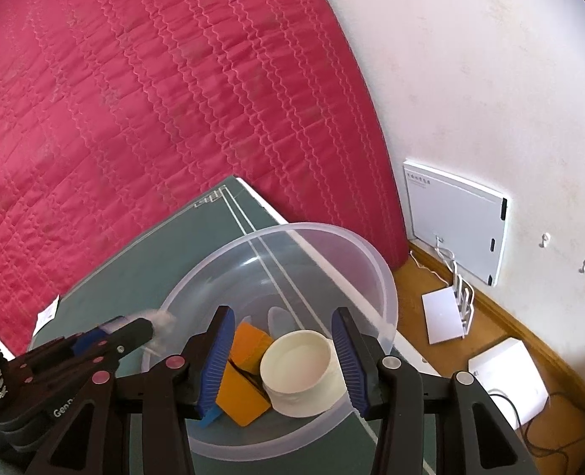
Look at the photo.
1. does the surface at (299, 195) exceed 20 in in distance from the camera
yes
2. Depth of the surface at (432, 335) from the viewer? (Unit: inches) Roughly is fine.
31
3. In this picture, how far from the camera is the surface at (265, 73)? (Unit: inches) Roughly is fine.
23
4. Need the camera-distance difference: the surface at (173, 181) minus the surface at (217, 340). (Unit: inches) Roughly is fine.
20
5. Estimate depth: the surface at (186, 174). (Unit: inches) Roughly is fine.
24
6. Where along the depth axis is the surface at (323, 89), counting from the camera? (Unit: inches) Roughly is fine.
26
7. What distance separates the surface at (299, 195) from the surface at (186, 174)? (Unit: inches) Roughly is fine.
13
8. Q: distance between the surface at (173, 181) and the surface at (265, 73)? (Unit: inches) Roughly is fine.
15
